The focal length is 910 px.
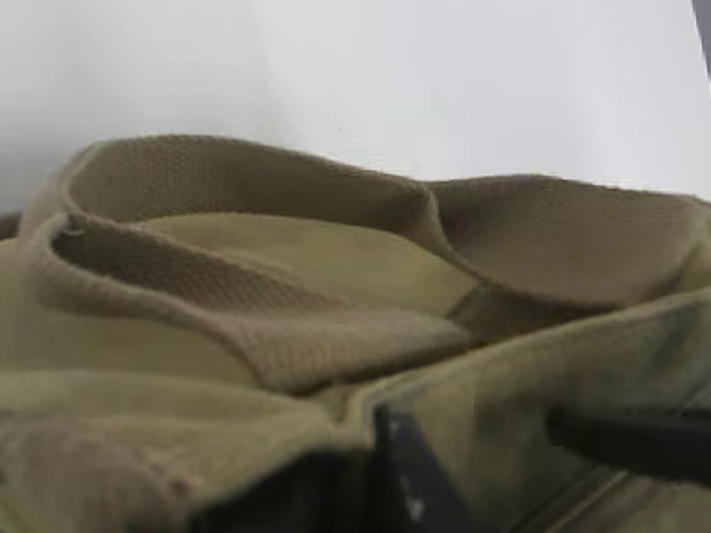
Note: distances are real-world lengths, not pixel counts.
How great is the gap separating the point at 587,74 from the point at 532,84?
0.191 feet

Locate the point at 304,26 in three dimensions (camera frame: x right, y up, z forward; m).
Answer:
(-0.019, 0.088, 0.331)

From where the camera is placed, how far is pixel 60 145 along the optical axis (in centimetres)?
26.3

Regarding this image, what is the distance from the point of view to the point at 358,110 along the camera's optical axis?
1.154ft

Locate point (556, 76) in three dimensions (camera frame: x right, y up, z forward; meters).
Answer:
(0.103, 0.097, 0.467)

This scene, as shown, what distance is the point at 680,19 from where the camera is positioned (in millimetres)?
572

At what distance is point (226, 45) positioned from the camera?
12.01 inches

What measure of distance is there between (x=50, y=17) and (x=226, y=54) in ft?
0.20

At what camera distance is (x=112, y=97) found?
0.899ft

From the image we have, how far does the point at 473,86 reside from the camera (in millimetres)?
411

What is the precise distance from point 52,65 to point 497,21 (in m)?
0.23

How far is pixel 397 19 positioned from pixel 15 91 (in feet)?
0.56

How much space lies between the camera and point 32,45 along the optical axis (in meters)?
0.26

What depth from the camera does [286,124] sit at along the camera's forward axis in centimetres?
32.3

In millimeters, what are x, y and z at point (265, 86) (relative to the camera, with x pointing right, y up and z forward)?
(-32, 64, 317)

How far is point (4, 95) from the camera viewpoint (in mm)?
252

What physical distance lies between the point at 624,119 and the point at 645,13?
70mm
